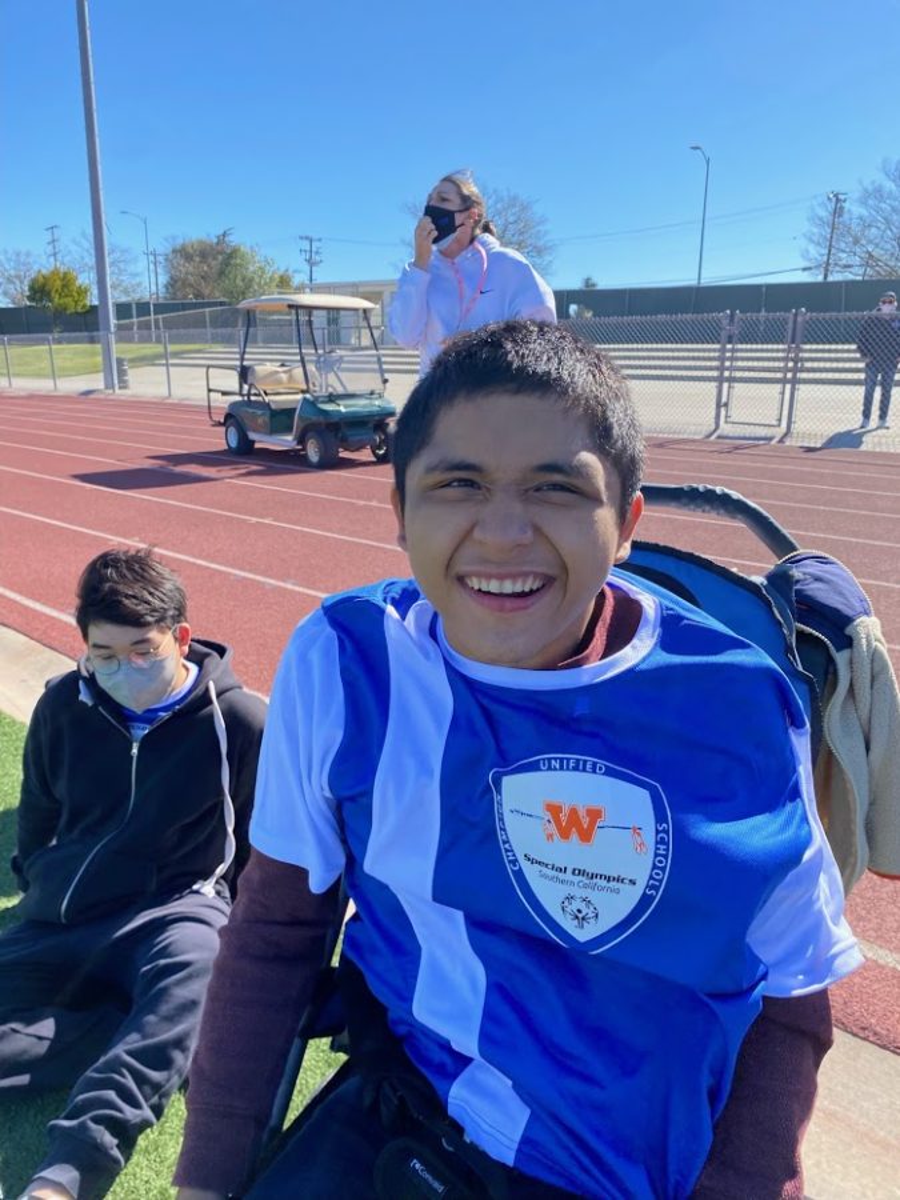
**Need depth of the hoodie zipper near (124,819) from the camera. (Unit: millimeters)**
Looks like 1984 millimeters.

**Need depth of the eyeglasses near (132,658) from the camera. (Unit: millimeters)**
Looks like 1984 millimeters.

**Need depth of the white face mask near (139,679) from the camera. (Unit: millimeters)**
Looks like 1990 millimeters.

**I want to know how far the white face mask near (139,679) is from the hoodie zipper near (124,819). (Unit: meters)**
0.221 meters or so.

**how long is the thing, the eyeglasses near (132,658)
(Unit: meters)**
I'd put the eyeglasses near (132,658) at 0.140 meters.

